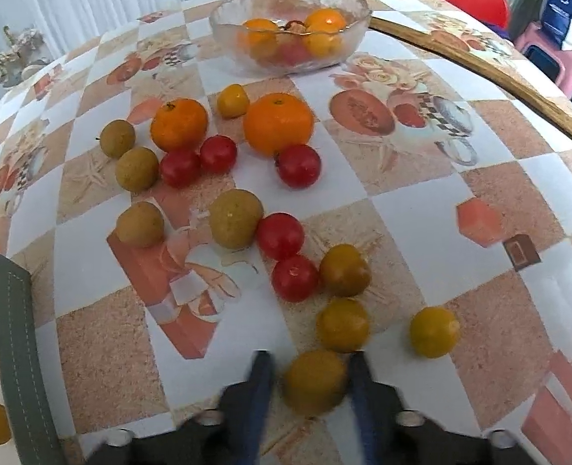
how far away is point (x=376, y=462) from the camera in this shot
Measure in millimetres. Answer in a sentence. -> It's 57 millimetres away.
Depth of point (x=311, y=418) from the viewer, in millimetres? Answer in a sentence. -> It's 109 millimetres away.
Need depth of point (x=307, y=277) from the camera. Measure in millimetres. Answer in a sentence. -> Its depth is about 123 millimetres.
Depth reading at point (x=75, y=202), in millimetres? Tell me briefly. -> Roughly 177 millimetres.
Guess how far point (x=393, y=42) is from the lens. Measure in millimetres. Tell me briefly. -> Approximately 253 millimetres.
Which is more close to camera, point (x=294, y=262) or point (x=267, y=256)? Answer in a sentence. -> Point (x=294, y=262) is closer to the camera.
